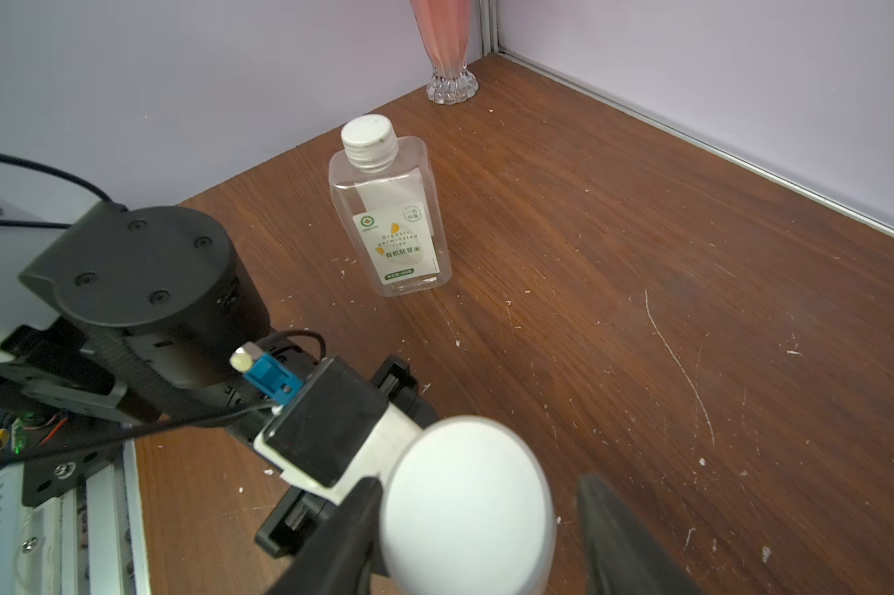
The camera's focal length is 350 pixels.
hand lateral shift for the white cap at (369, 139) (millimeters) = 72 left
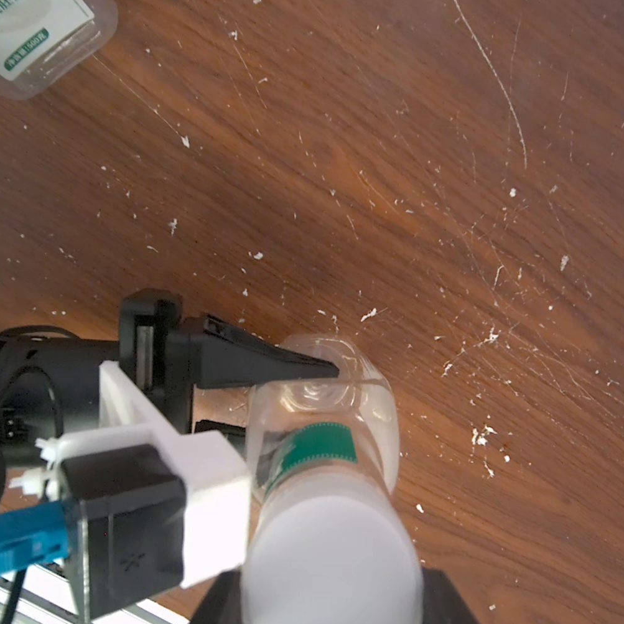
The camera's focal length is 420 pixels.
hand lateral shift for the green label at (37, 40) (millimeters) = 149 left
